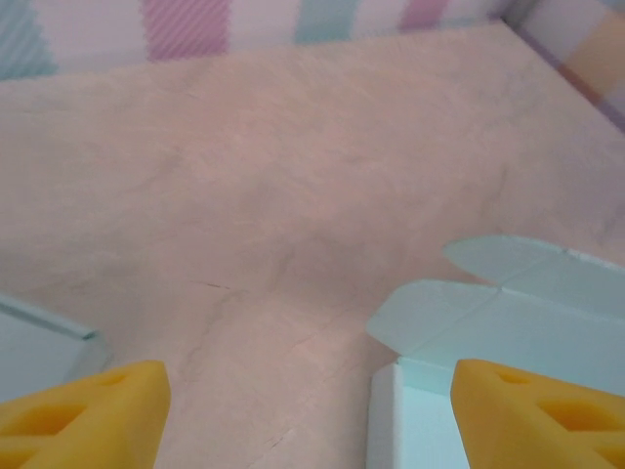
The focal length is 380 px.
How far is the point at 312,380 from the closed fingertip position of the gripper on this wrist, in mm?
185

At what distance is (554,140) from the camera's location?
0.482m

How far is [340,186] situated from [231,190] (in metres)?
0.101

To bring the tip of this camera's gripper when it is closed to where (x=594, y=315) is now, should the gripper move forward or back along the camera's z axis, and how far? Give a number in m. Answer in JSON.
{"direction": "forward", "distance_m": 0.075}

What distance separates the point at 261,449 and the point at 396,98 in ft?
1.281

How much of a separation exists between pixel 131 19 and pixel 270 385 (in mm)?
351

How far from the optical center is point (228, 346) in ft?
0.870

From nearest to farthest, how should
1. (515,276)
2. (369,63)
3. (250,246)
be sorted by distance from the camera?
(515,276) → (250,246) → (369,63)

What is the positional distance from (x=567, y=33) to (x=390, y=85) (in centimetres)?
37.6

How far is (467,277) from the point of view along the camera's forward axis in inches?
13.39

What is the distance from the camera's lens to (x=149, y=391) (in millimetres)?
84

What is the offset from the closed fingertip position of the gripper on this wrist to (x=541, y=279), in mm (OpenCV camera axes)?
(100, -16, 70)

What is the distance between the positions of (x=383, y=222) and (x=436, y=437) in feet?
0.580

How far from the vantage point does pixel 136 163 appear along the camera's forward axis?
1.066ft

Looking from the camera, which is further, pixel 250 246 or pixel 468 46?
pixel 468 46

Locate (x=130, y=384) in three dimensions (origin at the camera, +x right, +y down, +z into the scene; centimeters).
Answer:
(-3.6, 3.0, 7.7)

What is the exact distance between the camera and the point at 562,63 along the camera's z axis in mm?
626

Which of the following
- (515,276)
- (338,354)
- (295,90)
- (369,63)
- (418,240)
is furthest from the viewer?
(369,63)

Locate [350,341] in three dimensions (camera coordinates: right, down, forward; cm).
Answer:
(3.2, 7.9, 28.6)

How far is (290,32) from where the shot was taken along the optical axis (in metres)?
0.462

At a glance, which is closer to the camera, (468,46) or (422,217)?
(422,217)

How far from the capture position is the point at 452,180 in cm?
40.1

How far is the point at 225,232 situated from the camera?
310 mm

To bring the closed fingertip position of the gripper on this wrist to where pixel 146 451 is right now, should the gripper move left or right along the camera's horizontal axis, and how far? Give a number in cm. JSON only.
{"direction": "left", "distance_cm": 3.6}

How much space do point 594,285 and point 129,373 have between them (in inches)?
6.82

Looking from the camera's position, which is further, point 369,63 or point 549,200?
point 369,63

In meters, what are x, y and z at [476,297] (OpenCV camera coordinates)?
(0.081, 0.030, 0.184)
